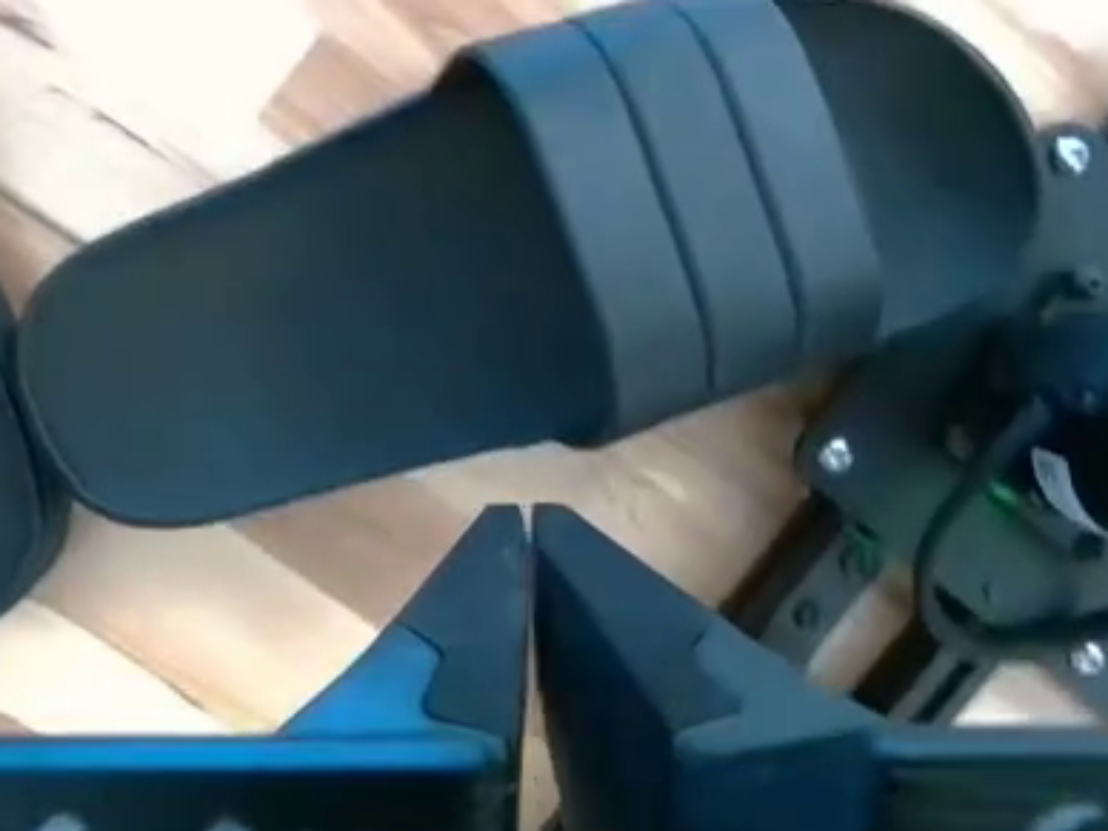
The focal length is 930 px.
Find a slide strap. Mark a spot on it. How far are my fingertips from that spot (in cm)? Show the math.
Where the fingertips would meet: pixel (534, 542), depth ≈ 10.9 cm
Slide strap: pixel (663, 95), depth ≈ 19.5 cm
Forward = object depth - fingertip depth = 19.5 - 10.9 = 8.6 cm
Right of the fingertips ≈ 3.6 cm
Down from the fingertips ≈ -8.0 cm
Total distance = √(forward² + right² + down²) = √(8.6² + 3.6² + (-8.0)²) = 12.3 cm
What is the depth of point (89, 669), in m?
0.28
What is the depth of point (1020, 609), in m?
0.26
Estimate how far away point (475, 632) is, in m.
0.07
